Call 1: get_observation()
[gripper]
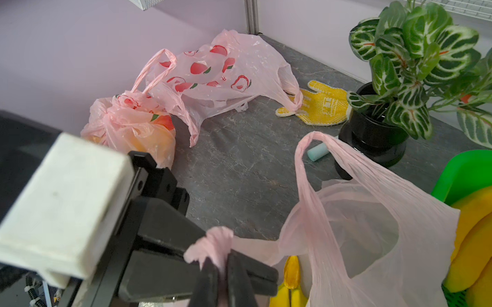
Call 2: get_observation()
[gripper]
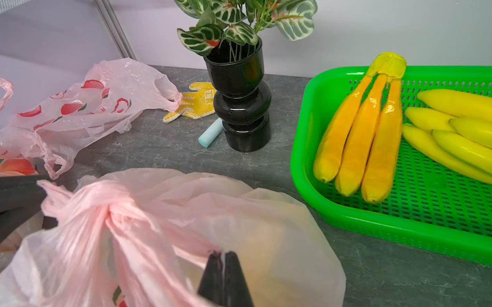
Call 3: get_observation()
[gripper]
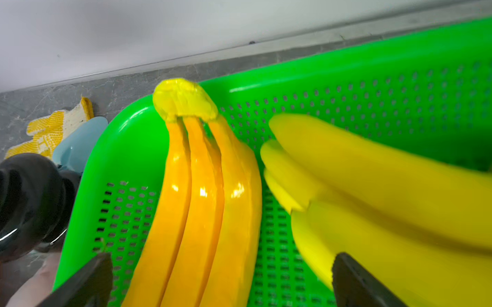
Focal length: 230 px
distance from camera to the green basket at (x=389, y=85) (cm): 16.0
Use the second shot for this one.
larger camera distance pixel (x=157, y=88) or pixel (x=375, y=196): pixel (x=157, y=88)
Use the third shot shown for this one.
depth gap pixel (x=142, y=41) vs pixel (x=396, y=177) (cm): 19.3
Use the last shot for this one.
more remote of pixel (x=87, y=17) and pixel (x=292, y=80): pixel (x=87, y=17)
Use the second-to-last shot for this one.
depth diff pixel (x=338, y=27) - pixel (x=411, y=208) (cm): 15.1
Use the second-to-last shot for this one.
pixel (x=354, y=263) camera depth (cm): 31.9
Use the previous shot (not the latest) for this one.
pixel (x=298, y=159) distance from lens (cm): 30.7
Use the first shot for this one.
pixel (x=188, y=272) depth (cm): 11.6
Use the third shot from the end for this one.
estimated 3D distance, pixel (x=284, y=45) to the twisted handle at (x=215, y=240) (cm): 77.1
